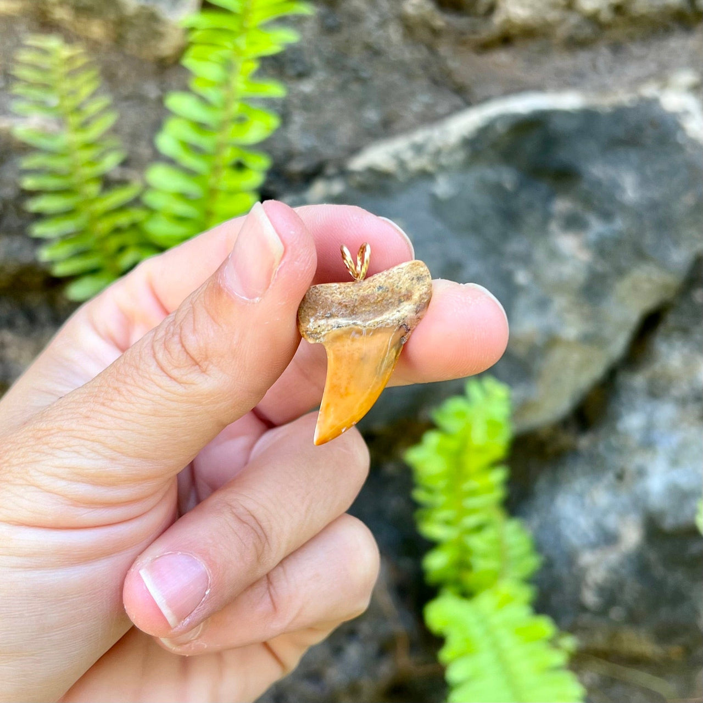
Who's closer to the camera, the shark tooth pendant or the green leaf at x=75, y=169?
the shark tooth pendant
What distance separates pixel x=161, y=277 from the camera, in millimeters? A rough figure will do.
251 mm
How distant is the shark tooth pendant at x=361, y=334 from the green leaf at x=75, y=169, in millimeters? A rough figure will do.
149 mm
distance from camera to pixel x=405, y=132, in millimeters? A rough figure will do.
354 mm
